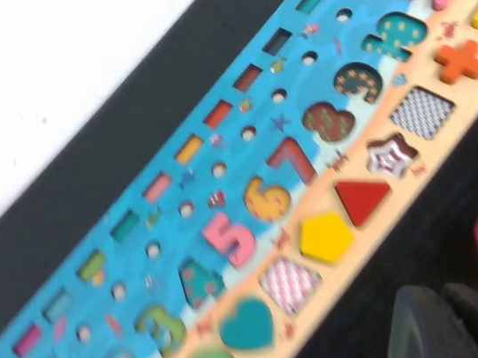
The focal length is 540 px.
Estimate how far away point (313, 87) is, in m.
0.41
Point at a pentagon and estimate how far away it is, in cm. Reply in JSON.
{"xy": [326, 237], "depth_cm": 35.9}
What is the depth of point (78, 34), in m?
0.45
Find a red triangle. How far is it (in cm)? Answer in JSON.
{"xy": [362, 199], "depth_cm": 36.4}
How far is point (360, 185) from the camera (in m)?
0.37
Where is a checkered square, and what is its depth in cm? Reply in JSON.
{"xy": [290, 285], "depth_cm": 35.8}
